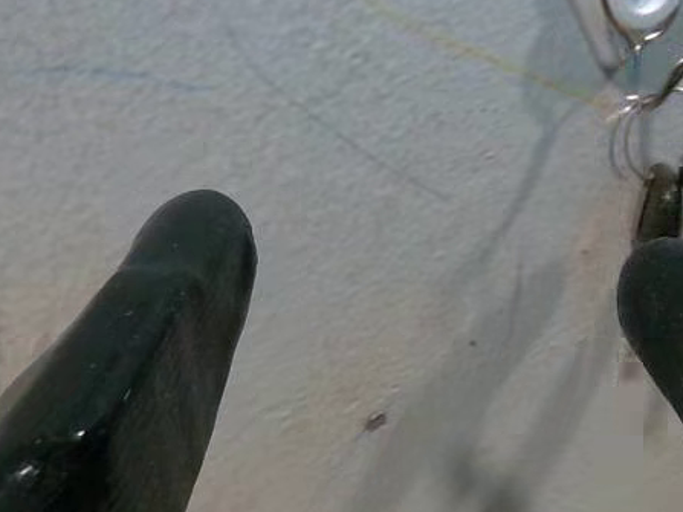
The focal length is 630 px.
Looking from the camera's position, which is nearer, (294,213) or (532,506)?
(294,213)

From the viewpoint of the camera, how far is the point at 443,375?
8.48 inches

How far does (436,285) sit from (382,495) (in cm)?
8.1

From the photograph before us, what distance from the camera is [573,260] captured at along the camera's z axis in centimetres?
22.1

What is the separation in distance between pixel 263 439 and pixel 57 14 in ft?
0.432

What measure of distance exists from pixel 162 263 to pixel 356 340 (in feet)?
0.424

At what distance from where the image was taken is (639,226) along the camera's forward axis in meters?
0.220

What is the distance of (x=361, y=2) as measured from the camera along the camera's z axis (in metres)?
0.166

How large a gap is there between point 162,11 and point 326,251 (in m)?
0.081

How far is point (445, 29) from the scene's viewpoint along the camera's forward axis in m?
0.175

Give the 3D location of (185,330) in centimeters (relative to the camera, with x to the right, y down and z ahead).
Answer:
(-1.8, 0.8, 7.4)

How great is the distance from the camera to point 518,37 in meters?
0.182

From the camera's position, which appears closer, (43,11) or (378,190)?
(43,11)

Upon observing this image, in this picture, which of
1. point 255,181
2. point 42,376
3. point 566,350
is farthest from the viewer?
point 566,350

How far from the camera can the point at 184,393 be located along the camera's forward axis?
0.075 meters

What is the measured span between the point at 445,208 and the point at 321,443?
0.284 feet

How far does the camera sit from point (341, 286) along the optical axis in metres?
0.198

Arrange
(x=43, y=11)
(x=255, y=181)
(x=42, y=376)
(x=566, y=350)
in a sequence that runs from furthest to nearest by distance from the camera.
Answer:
1. (x=566, y=350)
2. (x=255, y=181)
3. (x=43, y=11)
4. (x=42, y=376)

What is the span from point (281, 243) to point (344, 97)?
47mm

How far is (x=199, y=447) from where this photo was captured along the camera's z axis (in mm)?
82

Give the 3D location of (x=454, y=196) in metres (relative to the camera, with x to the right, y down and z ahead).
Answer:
(0.036, -0.019, 0.198)

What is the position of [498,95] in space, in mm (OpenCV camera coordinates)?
(49, -50, 187)

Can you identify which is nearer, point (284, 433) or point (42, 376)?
point (42, 376)
